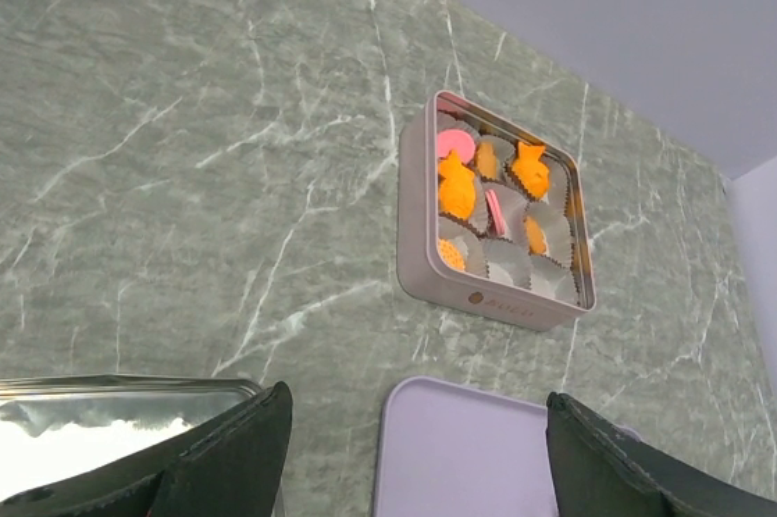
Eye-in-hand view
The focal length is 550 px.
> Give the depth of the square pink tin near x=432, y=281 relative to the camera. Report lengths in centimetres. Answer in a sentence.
The distance from the camera to the square pink tin is 43.8 centimetres.
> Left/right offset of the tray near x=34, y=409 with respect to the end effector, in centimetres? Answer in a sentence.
The sideways correction needed to align the end effector with the tray near x=34, y=409 is 21.2 centimetres left.
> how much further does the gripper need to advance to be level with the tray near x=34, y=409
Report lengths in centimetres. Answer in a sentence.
The axial distance from the jaws to the tray near x=34, y=409 is 7.0 centimetres.
